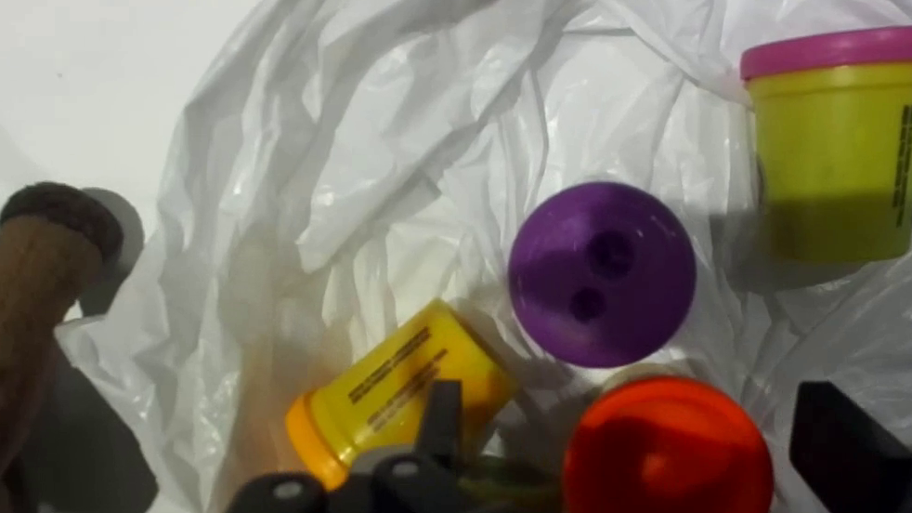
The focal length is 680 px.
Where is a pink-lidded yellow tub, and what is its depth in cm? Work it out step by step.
Location: (844, 162)
Edge pixels: (846, 32), (870, 261)
Size in the image = √((870 - 846)² + (261 - 32)²) = 230 px
Physical size ≈ 5.7 cm
Depth = focal length · physical size / size in the image = 680 · 5.7 / 230 = 16.9 cm
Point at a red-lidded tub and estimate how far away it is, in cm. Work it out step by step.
Location: (668, 470)
Edge pixels: (563, 466), (772, 468)
Size in the image = √((772 - 563)² + (468 - 466)²) = 209 px
Physical size ≈ 4.8 cm
Depth = focal length · physical size / size in the image = 680 · 4.8 / 209 = 15.6 cm
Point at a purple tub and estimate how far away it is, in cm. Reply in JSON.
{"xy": [604, 273], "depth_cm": 15.8}
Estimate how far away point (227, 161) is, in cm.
17.6
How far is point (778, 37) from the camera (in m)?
0.198
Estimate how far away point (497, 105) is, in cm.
20.5
